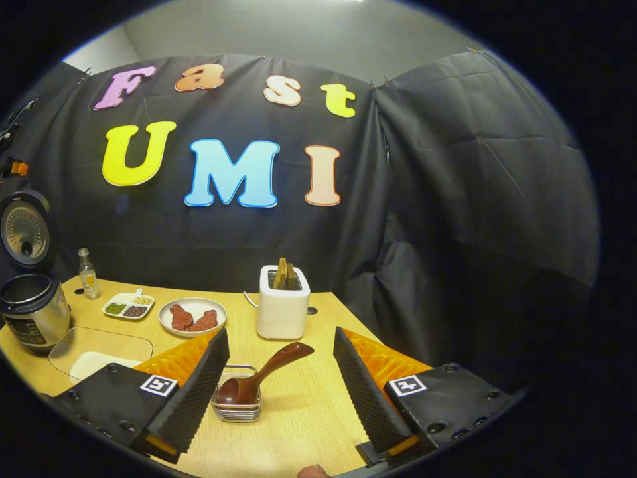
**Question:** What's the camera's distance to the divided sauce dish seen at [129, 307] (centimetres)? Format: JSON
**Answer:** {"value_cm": 42.0}

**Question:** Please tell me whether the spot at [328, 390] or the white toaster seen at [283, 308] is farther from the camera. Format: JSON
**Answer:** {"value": "white toaster seen at [283, 308]"}

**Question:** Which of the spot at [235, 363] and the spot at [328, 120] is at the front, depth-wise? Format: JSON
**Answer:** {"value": "spot at [235, 363]"}

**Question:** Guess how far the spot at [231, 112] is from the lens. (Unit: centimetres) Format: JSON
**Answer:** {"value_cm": 69.1}

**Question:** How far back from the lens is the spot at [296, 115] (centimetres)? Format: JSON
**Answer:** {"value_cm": 81.2}

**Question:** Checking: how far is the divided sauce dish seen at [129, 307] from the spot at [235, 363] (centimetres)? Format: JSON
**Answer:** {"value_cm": 40.6}

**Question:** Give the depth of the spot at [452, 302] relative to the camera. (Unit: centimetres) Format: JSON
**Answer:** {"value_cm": 63.5}

